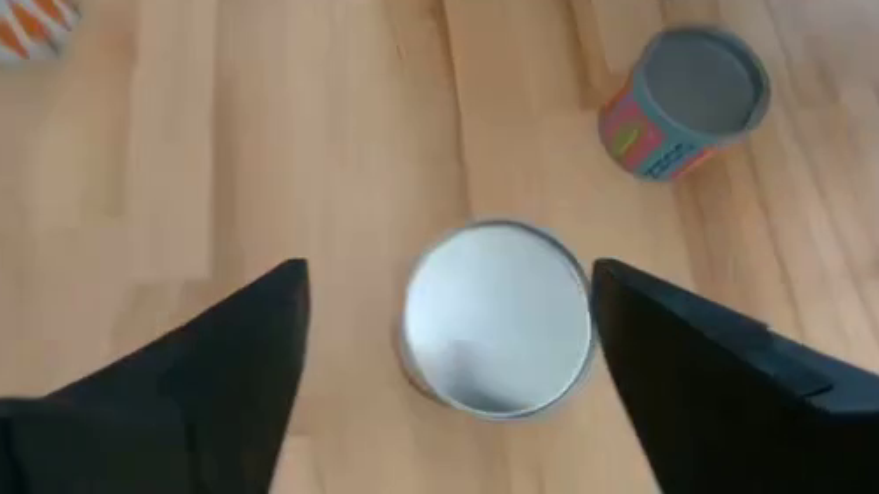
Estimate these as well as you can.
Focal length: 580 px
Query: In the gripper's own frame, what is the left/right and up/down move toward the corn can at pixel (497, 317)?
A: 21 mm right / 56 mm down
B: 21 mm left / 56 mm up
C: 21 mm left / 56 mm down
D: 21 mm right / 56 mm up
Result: A
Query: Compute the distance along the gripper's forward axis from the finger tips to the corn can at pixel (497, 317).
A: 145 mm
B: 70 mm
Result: B
